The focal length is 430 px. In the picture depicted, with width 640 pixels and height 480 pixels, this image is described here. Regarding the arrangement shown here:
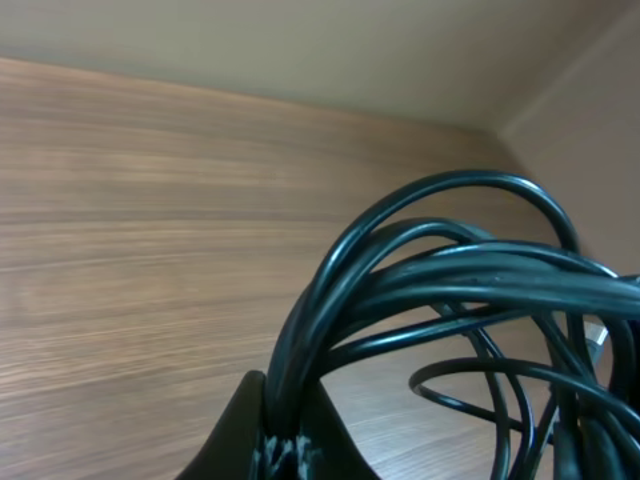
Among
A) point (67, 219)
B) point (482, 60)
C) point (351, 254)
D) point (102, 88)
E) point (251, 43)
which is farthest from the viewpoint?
point (482, 60)

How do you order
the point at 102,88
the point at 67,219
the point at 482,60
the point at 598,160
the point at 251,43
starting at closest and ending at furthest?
the point at 67,219
the point at 102,88
the point at 251,43
the point at 482,60
the point at 598,160

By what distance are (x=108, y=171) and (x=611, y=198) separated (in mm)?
854

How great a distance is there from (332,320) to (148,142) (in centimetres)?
46.3

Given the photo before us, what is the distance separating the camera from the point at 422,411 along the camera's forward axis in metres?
0.46

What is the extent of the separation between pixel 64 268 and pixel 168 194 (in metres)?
0.14

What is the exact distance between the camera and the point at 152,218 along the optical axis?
0.43 metres

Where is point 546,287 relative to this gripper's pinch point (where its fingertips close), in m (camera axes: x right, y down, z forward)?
(0.057, -0.024, 0.002)

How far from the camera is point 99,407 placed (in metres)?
0.31

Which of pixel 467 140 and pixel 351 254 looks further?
pixel 467 140

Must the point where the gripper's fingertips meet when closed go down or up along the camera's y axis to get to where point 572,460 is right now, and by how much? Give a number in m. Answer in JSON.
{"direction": "down", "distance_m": 0.021}

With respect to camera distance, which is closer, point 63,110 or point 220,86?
point 63,110

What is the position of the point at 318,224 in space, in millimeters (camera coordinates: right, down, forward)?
(-4, -19, 543)

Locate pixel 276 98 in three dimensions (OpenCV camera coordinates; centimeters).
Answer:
(-6.8, -21.9, 66.3)

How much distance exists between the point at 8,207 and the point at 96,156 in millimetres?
106

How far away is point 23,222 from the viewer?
1.188 feet

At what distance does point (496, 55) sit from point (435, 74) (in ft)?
0.39

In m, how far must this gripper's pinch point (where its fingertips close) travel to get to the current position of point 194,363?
0.30

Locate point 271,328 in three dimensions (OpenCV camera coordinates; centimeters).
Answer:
(-4.9, 8.8, 42.4)

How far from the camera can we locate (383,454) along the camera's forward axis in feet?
1.33

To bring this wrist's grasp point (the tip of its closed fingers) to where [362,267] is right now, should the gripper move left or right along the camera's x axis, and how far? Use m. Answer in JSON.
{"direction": "right", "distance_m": 0.017}

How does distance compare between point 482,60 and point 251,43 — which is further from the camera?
point 482,60

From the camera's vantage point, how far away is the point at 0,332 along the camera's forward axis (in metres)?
0.31

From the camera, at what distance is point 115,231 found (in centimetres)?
40.1

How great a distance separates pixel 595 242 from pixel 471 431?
0.56 m

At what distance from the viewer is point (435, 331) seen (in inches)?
3.91

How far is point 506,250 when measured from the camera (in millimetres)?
100
